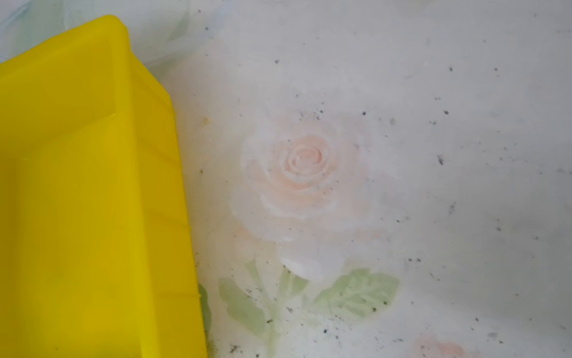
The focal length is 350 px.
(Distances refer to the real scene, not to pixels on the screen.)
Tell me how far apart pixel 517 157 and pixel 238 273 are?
7.30 inches

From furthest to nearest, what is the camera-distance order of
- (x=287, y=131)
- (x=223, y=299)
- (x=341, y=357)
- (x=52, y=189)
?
(x=52, y=189)
(x=287, y=131)
(x=223, y=299)
(x=341, y=357)

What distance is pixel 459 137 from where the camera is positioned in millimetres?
230

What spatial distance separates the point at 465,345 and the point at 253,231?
0.470 ft

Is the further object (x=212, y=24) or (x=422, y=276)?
(x=212, y=24)

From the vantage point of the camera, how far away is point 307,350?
0.210m

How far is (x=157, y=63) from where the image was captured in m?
0.302

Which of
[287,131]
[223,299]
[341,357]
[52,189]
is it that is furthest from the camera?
[52,189]

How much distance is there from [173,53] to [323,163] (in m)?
0.160

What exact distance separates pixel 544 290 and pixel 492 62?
0.133 meters

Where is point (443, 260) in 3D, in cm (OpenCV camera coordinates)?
(9.3, 4.7, 21.1)

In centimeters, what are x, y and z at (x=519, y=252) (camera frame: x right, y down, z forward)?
(13.2, 4.1, 20.4)

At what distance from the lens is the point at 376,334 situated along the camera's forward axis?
0.674 feet

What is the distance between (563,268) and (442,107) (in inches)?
4.34

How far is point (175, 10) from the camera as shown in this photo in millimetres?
315

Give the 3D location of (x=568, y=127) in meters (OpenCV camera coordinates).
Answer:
(0.163, -0.026, 0.218)

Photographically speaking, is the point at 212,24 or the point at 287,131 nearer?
the point at 287,131

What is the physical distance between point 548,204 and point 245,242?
182 millimetres

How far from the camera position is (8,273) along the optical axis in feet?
0.843

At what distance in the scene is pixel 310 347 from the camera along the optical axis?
210 mm

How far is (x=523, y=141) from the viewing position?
0.221 metres

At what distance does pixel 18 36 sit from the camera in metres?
0.360
